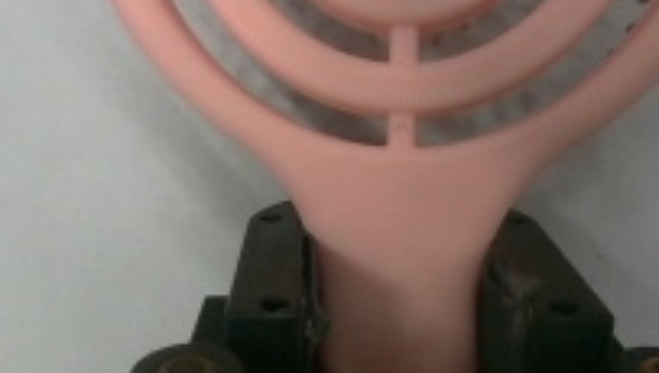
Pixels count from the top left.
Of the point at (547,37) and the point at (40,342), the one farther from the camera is the point at (40,342).
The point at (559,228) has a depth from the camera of 10.8 centimeters.
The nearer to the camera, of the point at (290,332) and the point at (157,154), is the point at (290,332).
